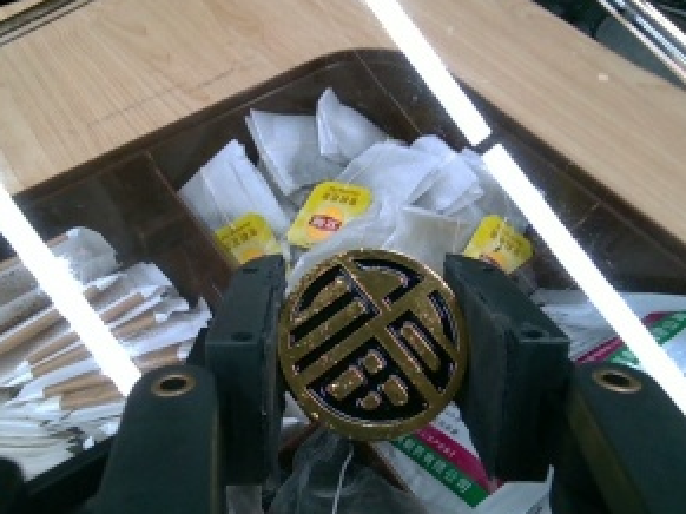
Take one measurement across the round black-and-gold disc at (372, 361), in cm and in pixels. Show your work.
Physical span: about 3.3 cm
Edges: (372, 251), (372, 439)
Span in pixels = 439 - 251 = 188 px
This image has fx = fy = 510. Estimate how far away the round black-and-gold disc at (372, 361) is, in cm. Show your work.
Distance = focal length * physical span / span in pixels = 510 * 3.3 / 188 = 9.0 cm
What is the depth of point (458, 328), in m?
0.09
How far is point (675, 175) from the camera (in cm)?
28.0
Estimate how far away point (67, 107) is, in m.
0.30
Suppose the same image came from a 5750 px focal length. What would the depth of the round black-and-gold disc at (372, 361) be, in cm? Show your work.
Distance = focal length * physical span / span in pixels = 5750 * 3.3 / 188 = 100.9 cm
